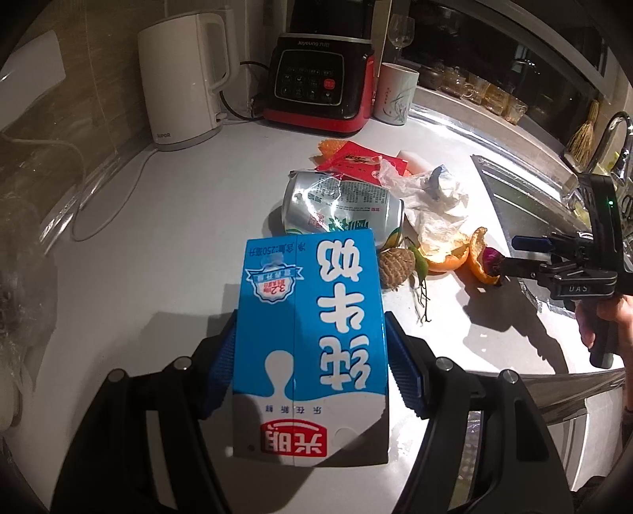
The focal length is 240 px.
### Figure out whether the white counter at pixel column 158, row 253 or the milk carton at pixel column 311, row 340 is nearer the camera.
the milk carton

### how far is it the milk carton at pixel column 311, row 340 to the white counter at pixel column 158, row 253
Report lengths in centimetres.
22.5 centimeters

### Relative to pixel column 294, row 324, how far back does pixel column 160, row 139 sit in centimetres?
25.0 centimeters

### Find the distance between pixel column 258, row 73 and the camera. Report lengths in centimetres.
39.4 centimeters

